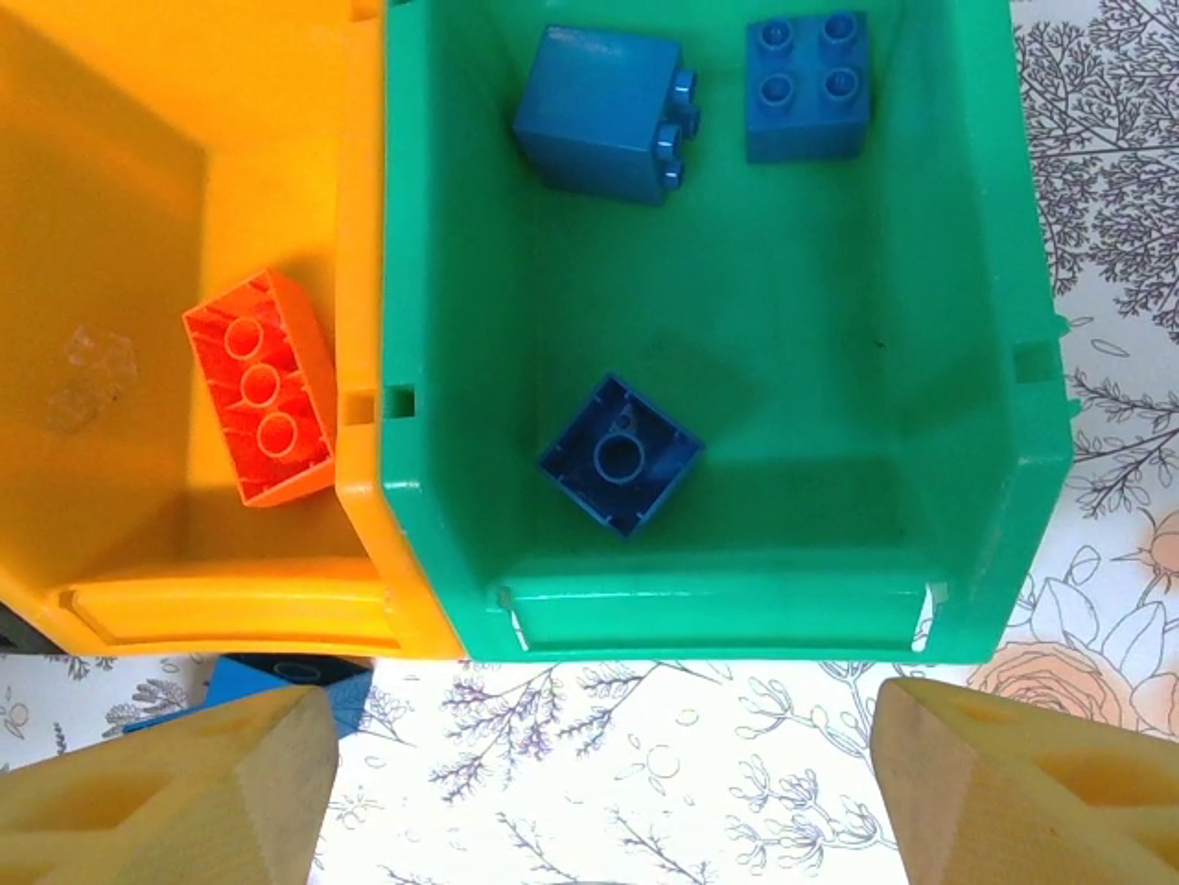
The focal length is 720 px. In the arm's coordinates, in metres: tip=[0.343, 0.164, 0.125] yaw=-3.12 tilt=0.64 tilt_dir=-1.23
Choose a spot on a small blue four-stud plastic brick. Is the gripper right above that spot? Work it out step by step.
Small blue four-stud plastic brick: pixel (807, 102)
Going straight down, the gripper lands at: (674, 650)
Error right in the image ≈ 0.039 m
Error up in the image ≈ 0.138 m
Image right, in the arm's axes = (cos(yaw), sin(yaw)) = (cos(-3.12), sin(-3.12)) = (-1.000, -0.022)
Image up, in the arm's axes = (-sin(yaw), cos(yaw)) = (0.022, -1.000)
Move = error right × image right + error up × image up = 0.039 × (-1.000, -0.022) + 0.138 × (0.022, -1.000) = (-0.036, -0.139) m
Target = tip + move = (0.343, 0.164) + (-0.036, -0.139) = (0.307, 0.025) m
Length of the move = √((-0.036)² + (-0.139)²) = 0.144 m
Lined up (within 0.02 m)? 0.144 ≥ 0.02, so no
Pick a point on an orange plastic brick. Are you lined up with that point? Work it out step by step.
Orange plastic brick: pixel (264, 358)
Going straight down, the gripper lands at: (674, 650)
Error right in the image ≈ -0.120 m
Error up in the image ≈ 0.081 m
Image right, in the arm's axes = (cos(yaw), sin(yaw)) = (cos(-3.12), sin(-3.12)) = (-1.000, -0.022)
Image up, in the arm's axes = (-sin(yaw), cos(yaw)) = (0.022, -1.000)
Move = error right × image right + error up × image up = -0.120 × (-1.000, -0.022) + 0.081 × (0.022, -1.000) = (0.122, -0.078) m
Target = tip + move = (0.343, 0.164) + (0.122, -0.078) = (0.465, 0.086) m
Length of the move = √(0.122² + (-0.078)²) = 0.145 m
Lined up (within 0.02 m)? 0.145 ≥ 0.02, so no
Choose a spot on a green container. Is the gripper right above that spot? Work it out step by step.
Green container: pixel (844, 323)
Going straight down, the gripper lands at: (674, 650)
Error right in the image ≈ 0.046 m
Error up in the image ≈ 0.084 m
Image right, in the arm's axes = (cos(yaw), sin(yaw)) = (cos(-3.12), sin(-3.12)) = (-1.000, -0.022)
Image up, in the arm's axes = (-sin(yaw), cos(yaw)) = (0.022, -1.000)
Move = error right × image right + error up × image up = 0.046 × (-1.000, -0.022) + 0.084 × (0.022, -1.000) = (-0.044, -0.085) m
Target = tip + move = (0.343, 0.164) + (-0.044, -0.085) = (0.299, 0.079) m
Length of the move = √((-0.044)² + (-0.085)²) = 0.096 m
Lined up (within 0.02 m)? 0.096 ≥ 0.02, so no
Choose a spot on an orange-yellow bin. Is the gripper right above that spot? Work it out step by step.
Orange-yellow bin: pixel (190, 146)
Going straight down, the gripper lands at: (674, 650)
Error right in the image ≈ -0.161 m
Error up in the image ≈ 0.162 m
Image right, in the arm's axes = (cos(yaw), sin(yaw)) = (cos(-3.12), sin(-3.12)) = (-1.000, -0.022)
Image up, in the arm's axes = (-sin(yaw), cos(yaw)) = (0.022, -1.000)
Move = error right × image right + error up × image up = -0.161 × (-1.000, -0.022) + 0.162 × (0.022, -1.000) = (0.165, -0.158) m
Target = tip + move = (0.343, 0.164) + (0.165, -0.158) = (0.508, 0.006) m
Length of the move = √(0.165² + (-0.158)²) = 0.228 m
Lined up (within 0.02 m)? 0.228 ≥ 0.02, so no
